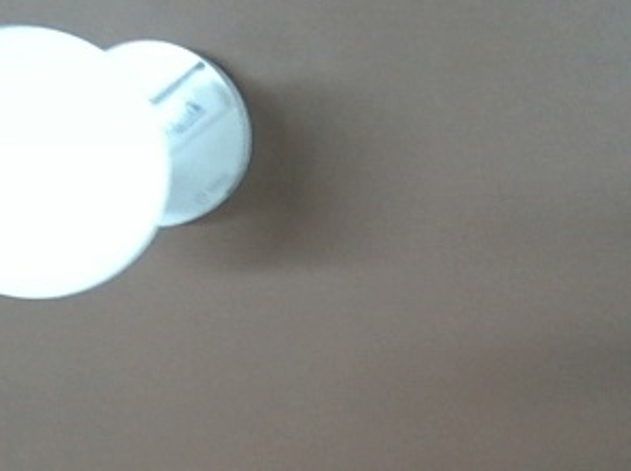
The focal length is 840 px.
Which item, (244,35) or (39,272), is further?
(244,35)

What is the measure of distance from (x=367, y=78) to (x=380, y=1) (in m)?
0.05

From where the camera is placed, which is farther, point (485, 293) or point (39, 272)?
point (485, 293)

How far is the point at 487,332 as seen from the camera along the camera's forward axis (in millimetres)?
590

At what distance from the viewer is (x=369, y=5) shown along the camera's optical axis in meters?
0.57

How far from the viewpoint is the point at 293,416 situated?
608 mm

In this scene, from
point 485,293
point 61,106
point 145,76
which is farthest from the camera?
point 485,293

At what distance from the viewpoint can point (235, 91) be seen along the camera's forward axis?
57.0 centimetres

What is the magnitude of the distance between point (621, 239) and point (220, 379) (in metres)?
0.30

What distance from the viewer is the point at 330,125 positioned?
22.80 inches

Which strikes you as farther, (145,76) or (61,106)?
(145,76)

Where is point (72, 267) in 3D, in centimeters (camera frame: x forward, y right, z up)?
(37.1, -10.7, -1.5)

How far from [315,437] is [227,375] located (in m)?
0.08

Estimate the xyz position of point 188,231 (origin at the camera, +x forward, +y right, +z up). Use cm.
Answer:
(59.5, -8.9, 0.2)

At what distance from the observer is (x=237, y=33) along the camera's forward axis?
57.6cm

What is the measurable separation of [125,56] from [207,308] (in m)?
0.18

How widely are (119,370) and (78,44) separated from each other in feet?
1.00

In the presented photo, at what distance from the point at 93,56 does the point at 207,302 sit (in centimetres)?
26.2

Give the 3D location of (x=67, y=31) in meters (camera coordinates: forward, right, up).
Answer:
(0.583, -0.166, 0.136)

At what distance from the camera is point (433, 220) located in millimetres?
583

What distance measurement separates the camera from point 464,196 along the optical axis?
0.58 metres

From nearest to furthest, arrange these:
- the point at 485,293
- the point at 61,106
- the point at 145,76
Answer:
the point at 61,106
the point at 145,76
the point at 485,293

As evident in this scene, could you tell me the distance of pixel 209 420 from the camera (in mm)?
613
